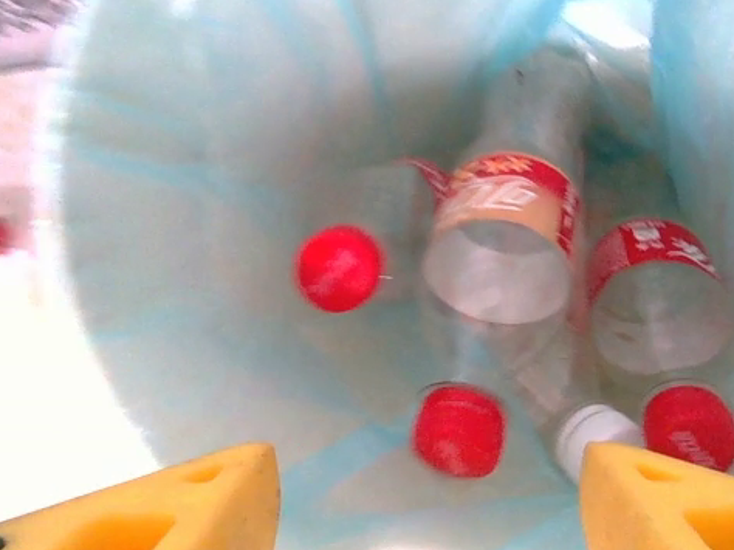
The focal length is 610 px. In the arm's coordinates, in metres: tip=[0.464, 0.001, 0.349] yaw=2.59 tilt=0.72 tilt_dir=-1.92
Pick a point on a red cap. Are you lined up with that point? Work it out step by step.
Red cap: pixel (460, 428)
Spot straight below the gripper: (482, 433)
Offset right in the image ≈ -0.007 m
Offset up in the image ≈ 0.002 m
Image right, in the arm's axes = (cos(yaw), sin(yaw)) = (cos(2.59), sin(2.59)) = (-0.852, 0.524)
Image up, in the arm's axes = (-sin(yaw), cos(yaw)) = (-0.524, -0.852)
Move = offset right · image right + offset up · image up = -0.007 · (-0.852, 0.524) + 0.002 · (-0.524, -0.852) = (0.005, -0.005) m
Target = tip + move = (0.464, 0.001) + (0.005, -0.005) = (0.469, -0.004) m
Length of the move = √(0.005² + (-0.005)²) = 0.007 m
Lined up (within 0.02 m)? 0.007 < 0.02, so yes
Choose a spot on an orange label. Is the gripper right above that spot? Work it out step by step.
Orange label: pixel (508, 188)
Spot straight below the gripper: (482, 433)
Offset right in the image ≈ 0.010 m
Offset up in the image ≈ 0.096 m
Image right, in the arm's axes = (cos(yaw), sin(yaw)) = (cos(2.59), sin(2.59)) = (-0.852, 0.524)
Image up, in the arm's axes = (-sin(yaw), cos(yaw)) = (-0.524, -0.852)
Move = offset right · image right + offset up · image up = 0.010 · (-0.852, 0.524) + 0.096 · (-0.524, -0.852) = (-0.059, -0.077) m
Target = tip + move = (0.464, 0.001) + (-0.059, -0.077) = (0.405, -0.076) m
Length of the move = √((-0.059)² + (-0.077)²) = 0.097 m
Lined up (within 0.02 m)? 0.097 ≥ 0.02, so no
